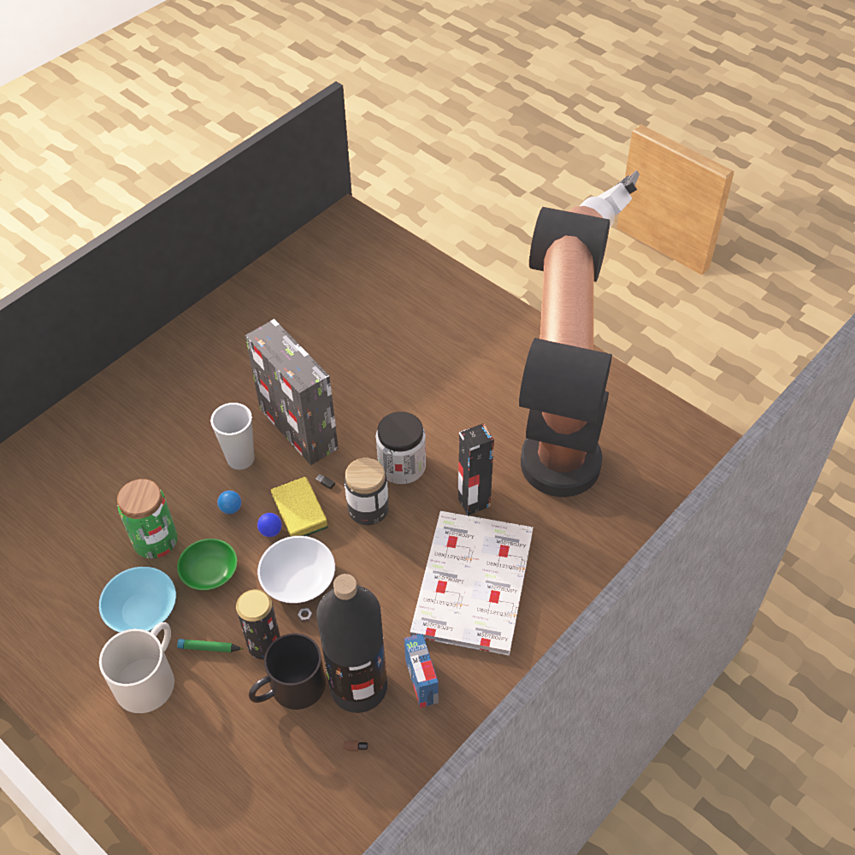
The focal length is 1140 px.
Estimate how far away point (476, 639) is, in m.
1.770
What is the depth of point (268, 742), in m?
1.690
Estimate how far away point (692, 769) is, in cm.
232.6
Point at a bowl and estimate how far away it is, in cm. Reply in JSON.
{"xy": [296, 569], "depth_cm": 186.5}
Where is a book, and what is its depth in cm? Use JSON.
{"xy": [473, 583], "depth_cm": 183.1}
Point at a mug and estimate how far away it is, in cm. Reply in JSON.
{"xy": [292, 668], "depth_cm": 175.8}
